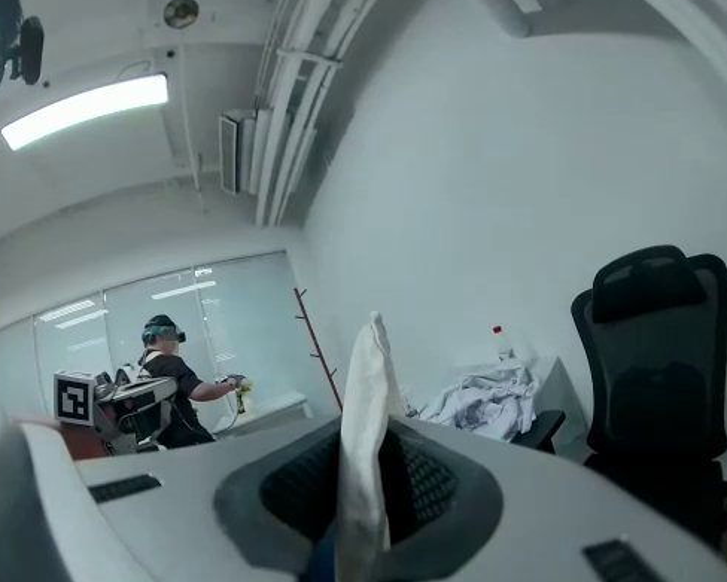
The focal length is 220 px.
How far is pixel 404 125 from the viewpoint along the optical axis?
1.098 m

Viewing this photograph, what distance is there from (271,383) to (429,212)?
206.5cm

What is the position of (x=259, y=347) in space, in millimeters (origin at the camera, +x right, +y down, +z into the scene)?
(-1044, 561, 2116)

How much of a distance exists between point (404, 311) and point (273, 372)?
4.959ft

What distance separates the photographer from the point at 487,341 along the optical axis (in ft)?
3.208

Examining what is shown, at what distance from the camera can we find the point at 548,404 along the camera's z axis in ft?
1.927

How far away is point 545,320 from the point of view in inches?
28.84

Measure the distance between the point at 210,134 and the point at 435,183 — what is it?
7.110 ft

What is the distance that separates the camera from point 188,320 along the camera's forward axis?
1872 mm

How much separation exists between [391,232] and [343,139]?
916 mm

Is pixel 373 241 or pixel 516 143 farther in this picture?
pixel 373 241

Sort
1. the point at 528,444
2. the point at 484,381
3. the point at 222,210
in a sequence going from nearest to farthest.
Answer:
the point at 528,444, the point at 484,381, the point at 222,210

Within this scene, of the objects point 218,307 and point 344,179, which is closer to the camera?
point 344,179

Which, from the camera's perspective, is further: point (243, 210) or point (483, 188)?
point (243, 210)

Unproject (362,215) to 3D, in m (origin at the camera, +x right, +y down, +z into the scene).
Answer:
(-0.007, -0.553, 1.598)

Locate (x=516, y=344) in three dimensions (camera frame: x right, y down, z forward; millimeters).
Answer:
(672, 231, 858)

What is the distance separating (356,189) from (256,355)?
5.840ft

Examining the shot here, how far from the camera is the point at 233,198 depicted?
2.366 meters

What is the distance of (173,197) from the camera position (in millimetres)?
2033

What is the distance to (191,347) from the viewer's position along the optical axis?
5.967 ft

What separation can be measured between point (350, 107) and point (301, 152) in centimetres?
54.2

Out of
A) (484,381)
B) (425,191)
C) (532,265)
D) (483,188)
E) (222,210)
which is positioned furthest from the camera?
(222,210)

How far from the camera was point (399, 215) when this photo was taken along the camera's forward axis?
129.8 centimetres
